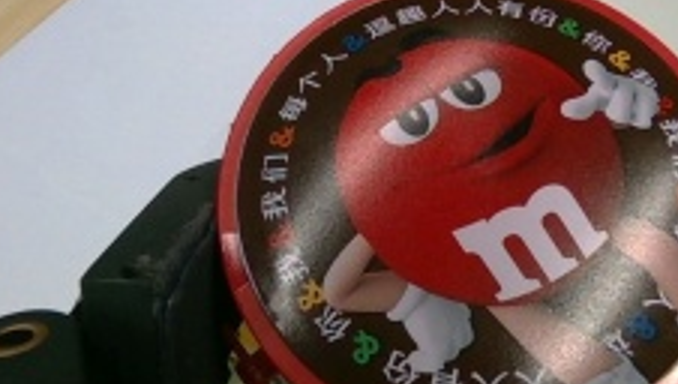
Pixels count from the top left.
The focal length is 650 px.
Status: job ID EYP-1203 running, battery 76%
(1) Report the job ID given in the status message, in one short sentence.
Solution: The job ID is EYP-1203.
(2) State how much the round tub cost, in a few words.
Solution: Can't tell from the photo.
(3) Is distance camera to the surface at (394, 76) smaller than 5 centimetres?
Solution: no
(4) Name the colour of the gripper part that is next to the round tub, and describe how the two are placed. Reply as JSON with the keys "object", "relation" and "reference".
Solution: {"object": "black gripper part", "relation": "next to", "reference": "round tub"}
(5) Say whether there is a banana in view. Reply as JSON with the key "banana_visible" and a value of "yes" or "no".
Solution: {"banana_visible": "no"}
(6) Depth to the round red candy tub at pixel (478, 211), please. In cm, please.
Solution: 7 centimetres
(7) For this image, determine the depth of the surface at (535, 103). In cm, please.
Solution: 7 centimetres
